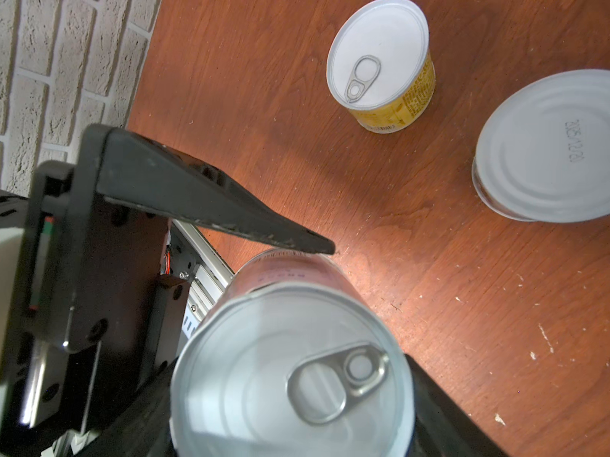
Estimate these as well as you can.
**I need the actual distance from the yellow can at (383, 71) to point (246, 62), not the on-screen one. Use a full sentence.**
The vector from the yellow can at (383, 71) to point (246, 62) has a length of 22.5 cm.

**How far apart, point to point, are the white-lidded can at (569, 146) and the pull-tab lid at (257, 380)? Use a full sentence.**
As the crow flies, the white-lidded can at (569, 146) to the pull-tab lid at (257, 380) is 18.9 cm.

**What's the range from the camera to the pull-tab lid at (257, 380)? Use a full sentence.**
The pull-tab lid at (257, 380) has a depth from the camera of 7.9 cm.

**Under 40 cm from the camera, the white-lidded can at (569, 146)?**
yes

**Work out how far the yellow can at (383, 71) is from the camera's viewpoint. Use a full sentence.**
Measured from the camera, the yellow can at (383, 71) is 19.1 cm away.

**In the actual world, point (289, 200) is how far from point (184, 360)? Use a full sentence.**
Measured point to point, point (289, 200) and point (184, 360) are 24.2 cm apart.

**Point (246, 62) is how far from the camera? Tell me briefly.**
The z-distance from the camera to point (246, 62) is 33.7 cm.

